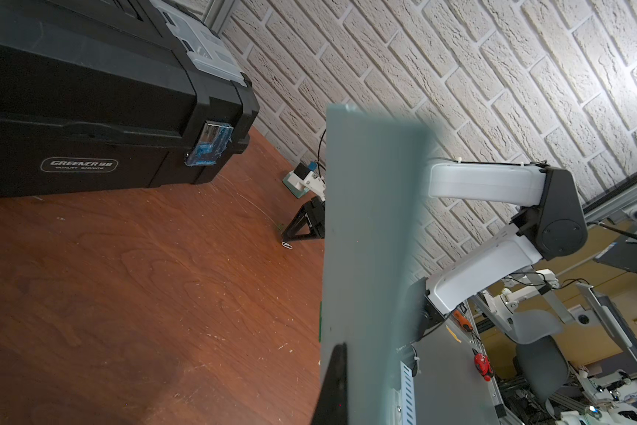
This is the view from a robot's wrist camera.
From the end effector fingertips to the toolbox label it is 34 centimeters.
